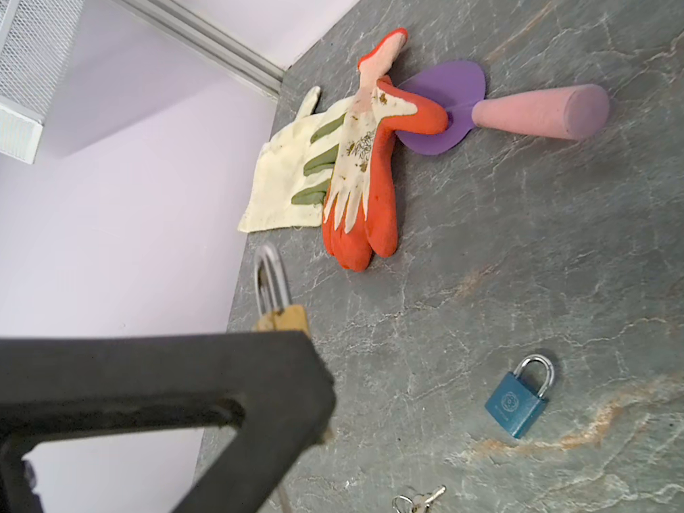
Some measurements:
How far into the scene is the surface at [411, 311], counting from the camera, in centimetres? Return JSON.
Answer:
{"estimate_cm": 35.1}
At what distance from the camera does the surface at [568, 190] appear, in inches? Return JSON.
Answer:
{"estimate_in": 11.1}
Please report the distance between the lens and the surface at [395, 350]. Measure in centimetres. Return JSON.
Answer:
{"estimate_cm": 35.2}
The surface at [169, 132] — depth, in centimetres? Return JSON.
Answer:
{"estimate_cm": 68.3}
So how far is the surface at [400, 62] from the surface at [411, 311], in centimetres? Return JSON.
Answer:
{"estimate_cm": 24.8}
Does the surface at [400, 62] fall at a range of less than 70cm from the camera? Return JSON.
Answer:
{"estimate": true}
